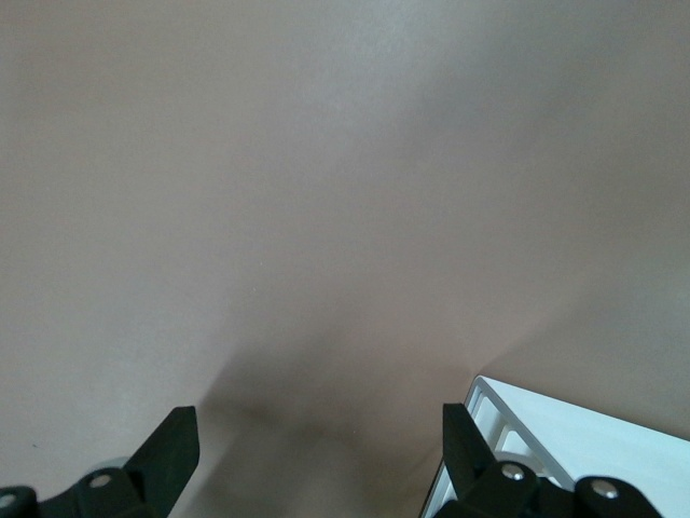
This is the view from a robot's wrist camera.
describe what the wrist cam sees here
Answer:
Two black gripper fingers at the bottom edge in front of a plain greyish-beige surface, with part of a white, ribbed-edge object at the lower right.
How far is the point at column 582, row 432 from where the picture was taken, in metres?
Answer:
0.405 m
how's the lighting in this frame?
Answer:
dim and uneven, with soft shadows
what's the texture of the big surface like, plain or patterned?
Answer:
plain, mostly smooth
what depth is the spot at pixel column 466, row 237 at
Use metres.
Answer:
0.454 m
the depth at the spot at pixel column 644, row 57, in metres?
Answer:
0.433 m
